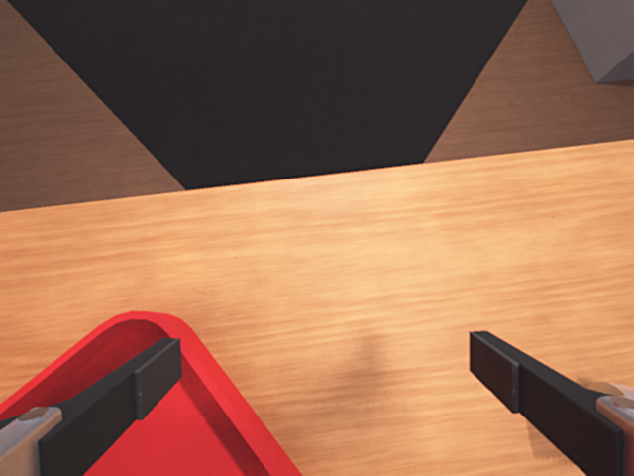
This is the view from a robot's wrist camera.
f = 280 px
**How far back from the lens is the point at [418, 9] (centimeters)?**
Maybe 44.2 centimeters.

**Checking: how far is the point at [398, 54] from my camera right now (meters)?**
I'd estimate 0.512 meters.

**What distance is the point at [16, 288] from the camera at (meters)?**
0.196 meters, roughly.

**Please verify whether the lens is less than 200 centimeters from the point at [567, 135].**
Yes

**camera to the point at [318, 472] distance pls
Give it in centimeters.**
I'd say 16.4 centimeters.

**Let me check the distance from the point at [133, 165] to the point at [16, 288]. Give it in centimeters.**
The distance is about 114.7 centimeters.

